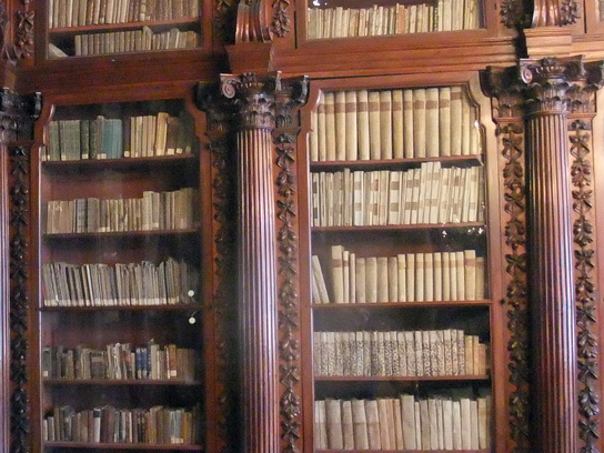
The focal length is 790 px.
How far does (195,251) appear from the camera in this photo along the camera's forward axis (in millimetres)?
3647

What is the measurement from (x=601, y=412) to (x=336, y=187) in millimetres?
1476

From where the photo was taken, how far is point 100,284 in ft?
11.9

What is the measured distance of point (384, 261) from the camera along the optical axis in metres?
3.64

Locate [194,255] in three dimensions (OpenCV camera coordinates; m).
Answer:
(-0.50, 0.14, 3.65)

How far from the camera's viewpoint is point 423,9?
373 centimetres

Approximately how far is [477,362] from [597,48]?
4.77ft

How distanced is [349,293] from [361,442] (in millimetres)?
667

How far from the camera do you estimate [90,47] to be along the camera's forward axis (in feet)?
12.3

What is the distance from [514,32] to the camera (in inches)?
144

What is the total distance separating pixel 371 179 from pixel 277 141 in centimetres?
46

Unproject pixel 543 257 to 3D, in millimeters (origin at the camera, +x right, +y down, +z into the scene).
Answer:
(1007, 132, 3502)

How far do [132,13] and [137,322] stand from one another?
57.9 inches

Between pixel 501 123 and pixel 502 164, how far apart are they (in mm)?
181

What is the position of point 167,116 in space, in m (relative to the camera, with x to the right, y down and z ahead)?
(-0.64, -0.52, 3.73)

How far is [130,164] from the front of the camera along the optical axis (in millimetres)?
3726

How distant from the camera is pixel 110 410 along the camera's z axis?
3620 millimetres

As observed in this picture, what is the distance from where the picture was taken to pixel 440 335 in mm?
3600
